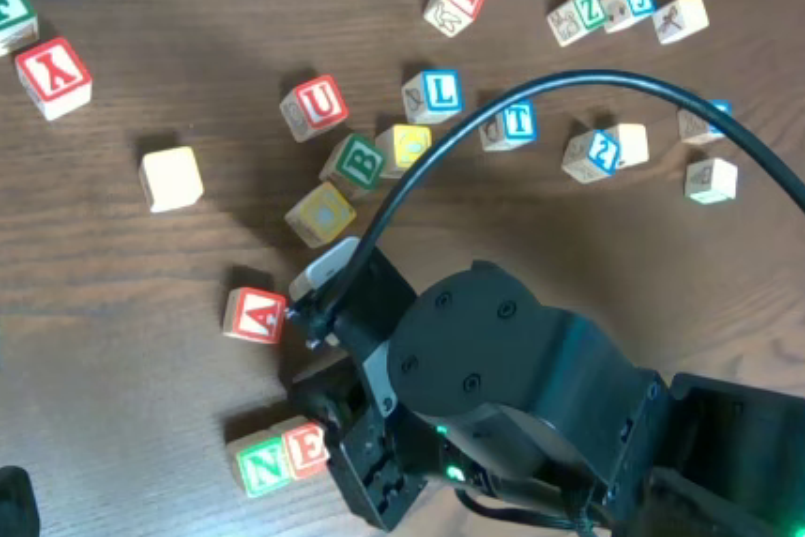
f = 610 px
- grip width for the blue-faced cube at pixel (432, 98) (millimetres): 42
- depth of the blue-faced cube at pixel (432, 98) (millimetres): 436
